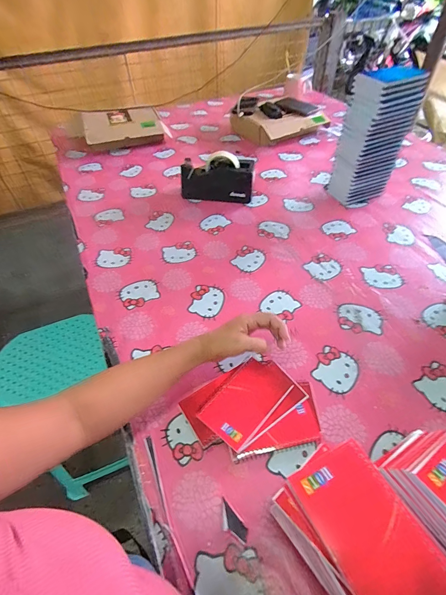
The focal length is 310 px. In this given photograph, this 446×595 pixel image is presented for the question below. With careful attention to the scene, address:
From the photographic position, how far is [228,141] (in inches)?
46.93

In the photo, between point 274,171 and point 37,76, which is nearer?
point 274,171

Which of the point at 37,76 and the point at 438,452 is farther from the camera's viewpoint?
the point at 37,76

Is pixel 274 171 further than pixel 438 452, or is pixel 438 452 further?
pixel 274 171

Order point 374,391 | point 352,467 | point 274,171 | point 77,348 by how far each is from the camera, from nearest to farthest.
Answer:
point 352,467 → point 374,391 → point 77,348 → point 274,171

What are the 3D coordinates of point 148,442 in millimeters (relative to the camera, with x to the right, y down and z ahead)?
(-110, 214, 455)

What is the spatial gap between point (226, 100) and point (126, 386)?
1.545 meters

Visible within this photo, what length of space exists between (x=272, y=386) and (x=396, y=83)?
0.685 m

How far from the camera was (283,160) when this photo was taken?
3.545ft

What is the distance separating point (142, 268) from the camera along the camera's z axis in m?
0.719

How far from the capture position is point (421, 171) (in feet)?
3.291

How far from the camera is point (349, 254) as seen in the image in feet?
2.407

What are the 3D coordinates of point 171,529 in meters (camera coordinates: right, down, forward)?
(-0.064, 0.289, 0.382)

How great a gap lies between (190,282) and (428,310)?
0.483 m

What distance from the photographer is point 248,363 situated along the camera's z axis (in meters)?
0.502

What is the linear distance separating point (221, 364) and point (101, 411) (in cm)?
21.7

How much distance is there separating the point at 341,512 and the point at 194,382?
0.287m

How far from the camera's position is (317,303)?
2.077 feet

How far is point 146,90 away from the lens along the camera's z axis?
1.477 m

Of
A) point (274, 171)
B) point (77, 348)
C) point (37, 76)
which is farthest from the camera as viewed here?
point (37, 76)

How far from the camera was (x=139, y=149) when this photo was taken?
1.154m

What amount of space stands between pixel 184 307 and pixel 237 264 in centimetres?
17.2

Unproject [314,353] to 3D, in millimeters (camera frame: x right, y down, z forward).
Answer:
(163, 101, 554)
